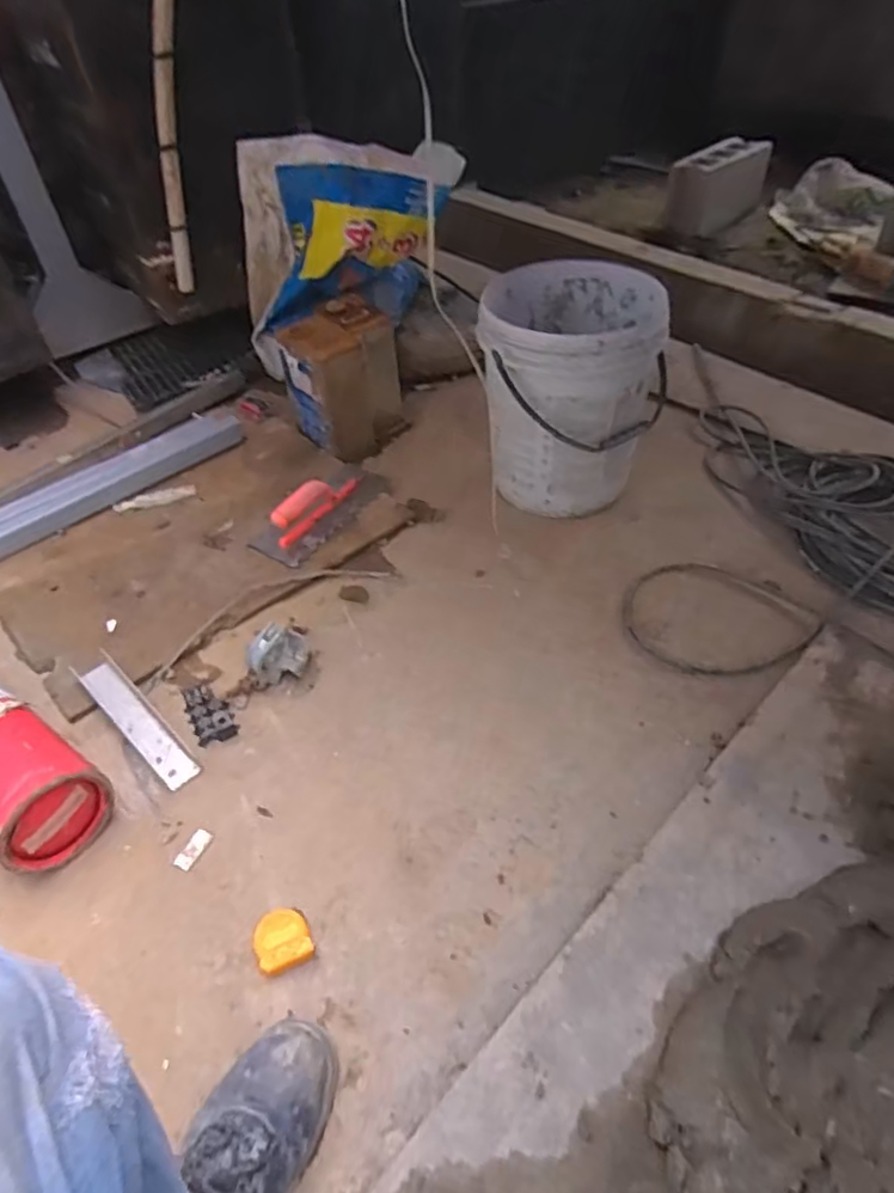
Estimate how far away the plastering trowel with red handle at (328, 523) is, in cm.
123.6
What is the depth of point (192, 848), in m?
0.844
